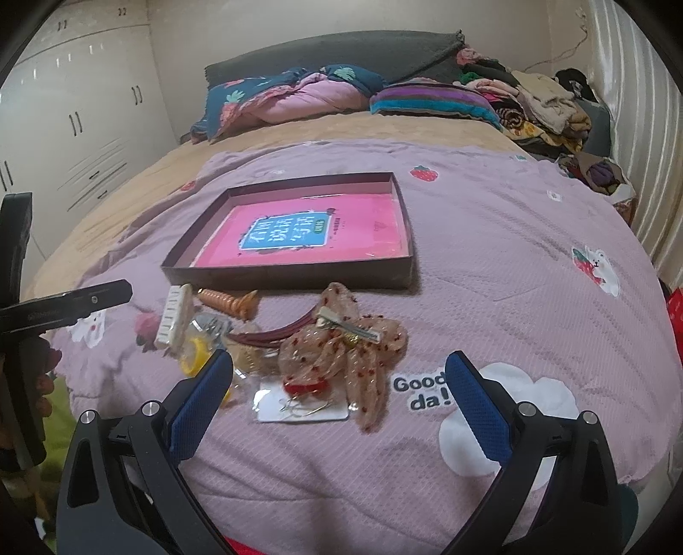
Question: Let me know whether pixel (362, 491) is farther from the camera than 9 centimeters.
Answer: Yes

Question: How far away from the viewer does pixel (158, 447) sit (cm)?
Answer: 4.7

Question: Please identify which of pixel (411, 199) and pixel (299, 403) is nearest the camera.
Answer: pixel (299, 403)

